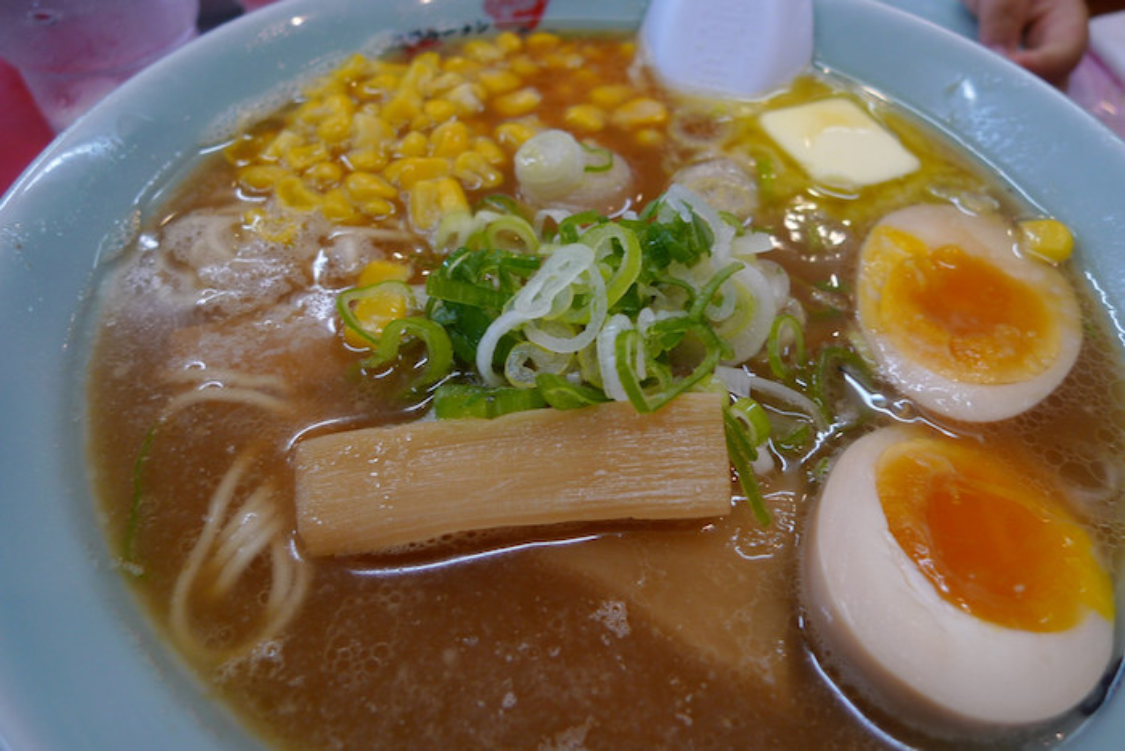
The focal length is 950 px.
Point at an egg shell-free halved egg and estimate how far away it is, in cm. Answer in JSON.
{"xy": [928, 626], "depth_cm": 12.6}
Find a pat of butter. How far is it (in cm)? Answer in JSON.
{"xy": [839, 143], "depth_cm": 20.5}
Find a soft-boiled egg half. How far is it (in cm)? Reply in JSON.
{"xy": [953, 584], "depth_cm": 12.9}
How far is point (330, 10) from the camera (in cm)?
21.3
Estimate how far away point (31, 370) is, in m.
0.150
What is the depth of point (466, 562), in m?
0.143
